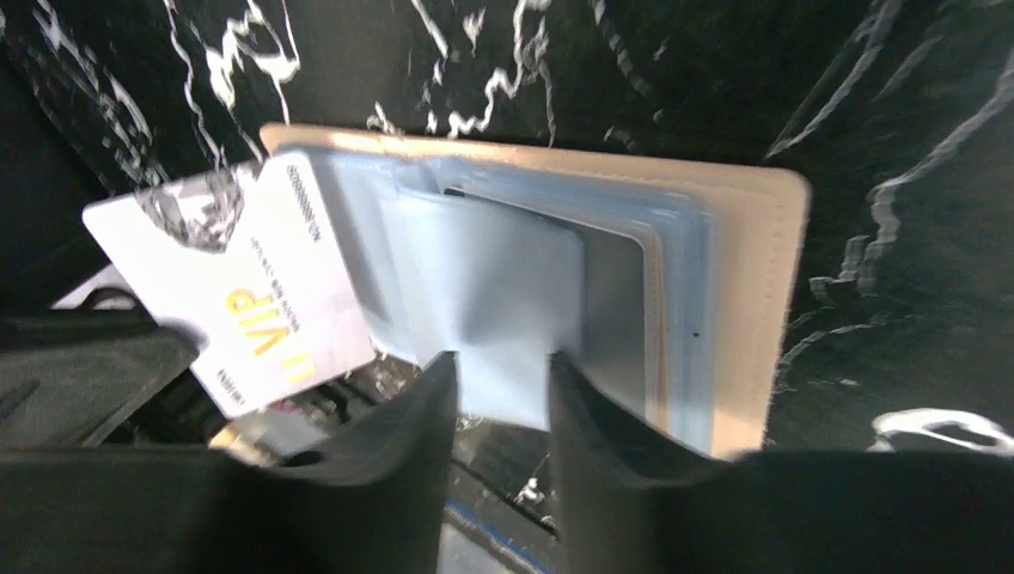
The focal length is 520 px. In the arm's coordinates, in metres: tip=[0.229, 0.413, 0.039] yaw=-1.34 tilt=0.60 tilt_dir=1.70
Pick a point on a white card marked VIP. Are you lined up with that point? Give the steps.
White card marked VIP: at (239, 287)
Going straight down, the gripper lands at: (510, 347)
Gap right in the picture ≈ -0.073 m
Gap up in the picture ≈ 0.011 m
Picture right, in the arm's axes = (cos(yaw), sin(yaw)) = (cos(-1.34), sin(-1.34)) = (0.229, -0.973)
Picture up, in the arm's axes = (-sin(yaw), cos(yaw)) = (0.973, 0.229)
Move = gap right × picture right + gap up × picture up = -0.073 × (0.229, -0.973) + 0.011 × (0.973, 0.229) = (-0.006, 0.074) m
New position = tip + move = (0.229, 0.413) + (-0.006, 0.074) = (0.223, 0.487) m
Distance to move = √((-0.006)² + 0.074²) = 0.074 m
Lined up (within 0.02 m)? 0.074 ≥ 0.02, so no
